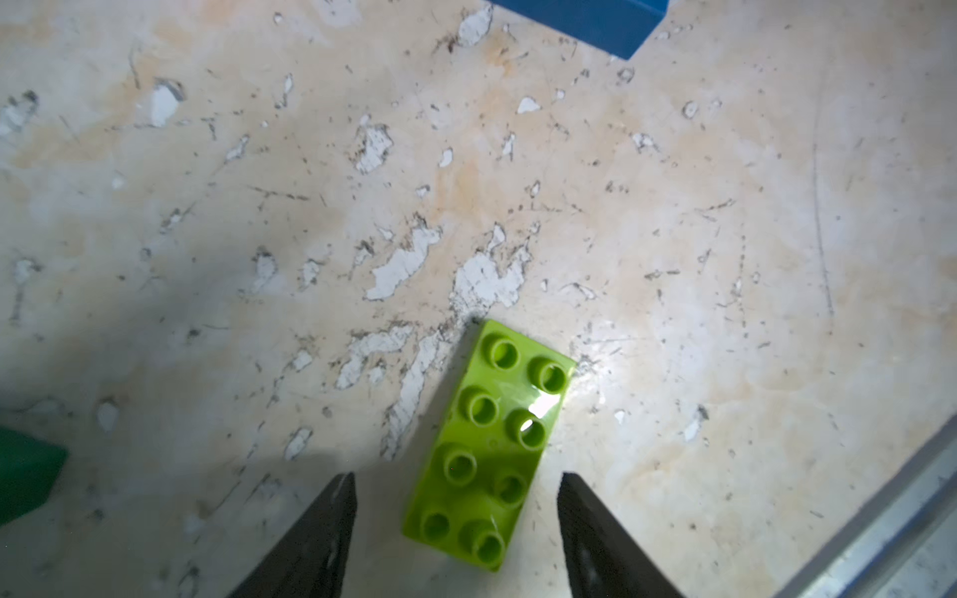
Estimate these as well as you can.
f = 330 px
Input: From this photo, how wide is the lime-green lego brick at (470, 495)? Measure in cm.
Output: To grasp the lime-green lego brick at (470, 495), the gripper must open about 3.0 cm.
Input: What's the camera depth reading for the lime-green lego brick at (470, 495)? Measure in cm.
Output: The lime-green lego brick at (470, 495) is at a depth of 9.8 cm.
